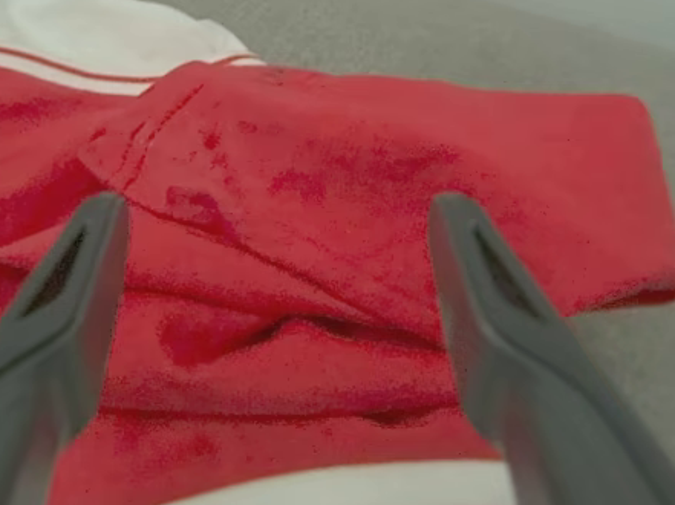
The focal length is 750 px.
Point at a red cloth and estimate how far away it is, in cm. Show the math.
Position in the image: (274, 164)
Edge pixels: (231, 482), (234, 66)
Span in the image = √((234 - 231)² + (482 - 66)²) = 416 px
Physical span ≈ 10.7 cm
Distance = focal length · physical span / span in the image = 750 · 10.7 / 416 = 19.3 cm
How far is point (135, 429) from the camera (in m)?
0.172
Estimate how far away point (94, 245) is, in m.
0.098
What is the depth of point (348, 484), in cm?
16.6
